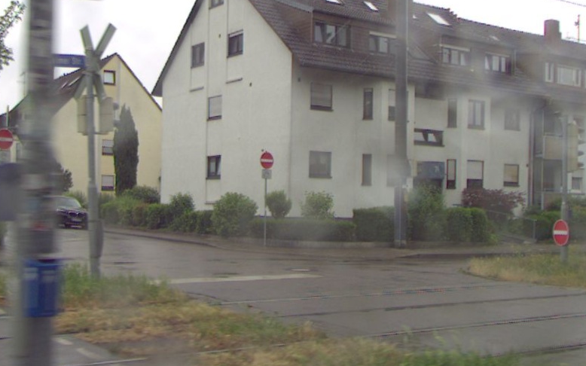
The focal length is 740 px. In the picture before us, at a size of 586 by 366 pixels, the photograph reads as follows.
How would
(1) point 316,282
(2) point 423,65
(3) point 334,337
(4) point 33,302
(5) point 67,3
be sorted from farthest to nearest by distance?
(2) point 423,65, (1) point 316,282, (4) point 33,302, (3) point 334,337, (5) point 67,3

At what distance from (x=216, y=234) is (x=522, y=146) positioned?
19361mm

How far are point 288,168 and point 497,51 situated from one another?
1504 centimetres

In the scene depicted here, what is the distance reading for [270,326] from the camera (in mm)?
8754

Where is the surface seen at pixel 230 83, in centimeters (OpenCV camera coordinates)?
(-292, -440, 3426)

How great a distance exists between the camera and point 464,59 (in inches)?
1514

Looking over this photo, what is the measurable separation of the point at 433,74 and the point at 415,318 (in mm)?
26104

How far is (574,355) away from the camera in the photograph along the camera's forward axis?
18.6 metres

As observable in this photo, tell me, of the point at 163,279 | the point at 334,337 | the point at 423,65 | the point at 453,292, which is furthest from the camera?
the point at 423,65

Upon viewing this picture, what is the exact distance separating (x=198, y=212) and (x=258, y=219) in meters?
4.23

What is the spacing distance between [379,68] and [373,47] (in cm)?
395

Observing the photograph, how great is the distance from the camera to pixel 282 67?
103 ft

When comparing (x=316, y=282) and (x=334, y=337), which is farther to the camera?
(x=316, y=282)

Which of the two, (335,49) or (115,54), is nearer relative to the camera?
(115,54)

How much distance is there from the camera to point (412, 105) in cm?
3532

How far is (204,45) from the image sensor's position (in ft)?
118

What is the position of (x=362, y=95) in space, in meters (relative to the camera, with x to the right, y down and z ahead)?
(2.95, -3.70, 33.54)

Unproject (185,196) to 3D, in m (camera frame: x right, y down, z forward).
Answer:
(-4.76, 0.56, 32.44)

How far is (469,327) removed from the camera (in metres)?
9.22

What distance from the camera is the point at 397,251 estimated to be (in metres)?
24.9

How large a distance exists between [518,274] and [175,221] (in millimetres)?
18100

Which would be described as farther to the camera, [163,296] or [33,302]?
[163,296]

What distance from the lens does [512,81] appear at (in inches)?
1546
